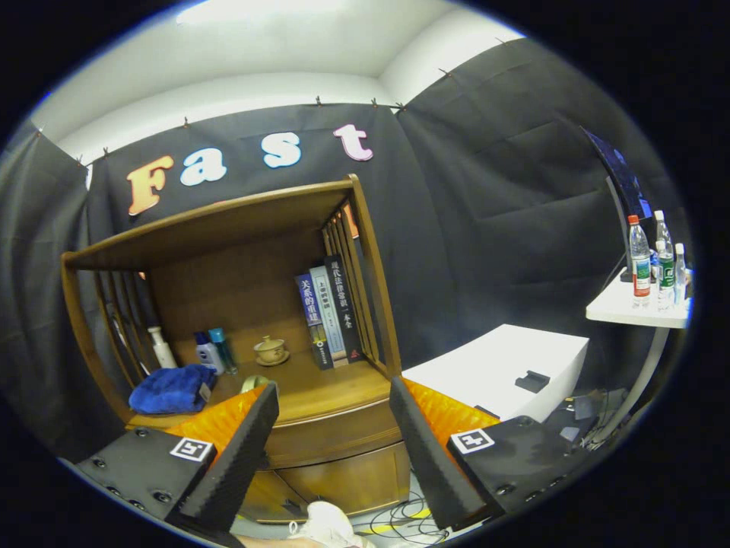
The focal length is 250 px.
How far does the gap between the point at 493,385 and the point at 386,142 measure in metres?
1.513

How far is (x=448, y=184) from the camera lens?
1.277m

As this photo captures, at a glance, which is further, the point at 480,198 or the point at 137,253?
the point at 480,198

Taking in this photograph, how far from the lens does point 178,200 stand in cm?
89.6

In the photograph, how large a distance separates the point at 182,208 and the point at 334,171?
794 millimetres

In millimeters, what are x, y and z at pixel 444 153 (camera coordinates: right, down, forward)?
(491, -807, 1253)

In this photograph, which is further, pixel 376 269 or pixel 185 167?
pixel 185 167

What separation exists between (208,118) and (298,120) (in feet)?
1.848

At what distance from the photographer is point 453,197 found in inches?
49.91

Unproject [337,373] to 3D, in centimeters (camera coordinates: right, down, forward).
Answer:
(-5.5, 24.8, 50.1)

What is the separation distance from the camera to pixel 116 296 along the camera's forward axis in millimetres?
361

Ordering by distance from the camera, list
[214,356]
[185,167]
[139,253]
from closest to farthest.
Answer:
[139,253] < [214,356] < [185,167]

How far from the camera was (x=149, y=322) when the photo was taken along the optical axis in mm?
486

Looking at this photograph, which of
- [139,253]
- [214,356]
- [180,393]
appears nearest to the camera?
[180,393]

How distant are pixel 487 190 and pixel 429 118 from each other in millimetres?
707

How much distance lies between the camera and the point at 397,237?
1272 millimetres

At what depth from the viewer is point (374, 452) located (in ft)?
1.156

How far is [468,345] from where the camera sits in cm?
77.5

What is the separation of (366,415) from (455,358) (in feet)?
1.449

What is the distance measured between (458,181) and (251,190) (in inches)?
42.50

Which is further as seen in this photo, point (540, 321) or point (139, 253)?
point (540, 321)

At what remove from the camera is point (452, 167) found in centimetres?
123.2

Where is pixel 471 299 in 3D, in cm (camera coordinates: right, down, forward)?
(57.9, 15.0, 126.0)
